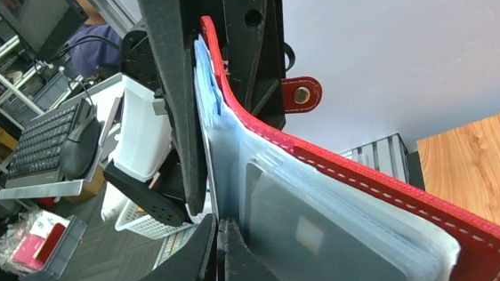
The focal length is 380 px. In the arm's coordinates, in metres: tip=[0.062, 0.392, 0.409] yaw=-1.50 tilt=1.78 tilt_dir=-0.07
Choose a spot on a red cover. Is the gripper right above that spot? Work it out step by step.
Red cover: at (495, 252)
Where the gripper would land: below the picture
Offset right in the picture: about 0.076 m
Offset up in the picture: about -0.050 m, ignoring height (the point only appears above the landing spot because of the viewpoint)
Picture right, in the arm's axes = (cos(yaw), sin(yaw)) = (cos(-1.50), sin(-1.50)) = (0.071, -0.997)
Picture up, in the arm's axes = (-sin(yaw), cos(yaw)) = (0.997, 0.071)
Move = offset right * picture right + offset up * picture up = 0.076 * (0.071, -0.997) + (-0.050) * (0.997, 0.071) = (-0.044, -0.079) m
Target = tip + move = (0.062, 0.392) + (-0.044, -0.079) = (0.018, 0.313) m
Length of the move = sqrt((-0.044)^2 + (-0.079)^2) = 0.090 m
Lined up (within 0.02 m)? 0.090 >= 0.02, so no
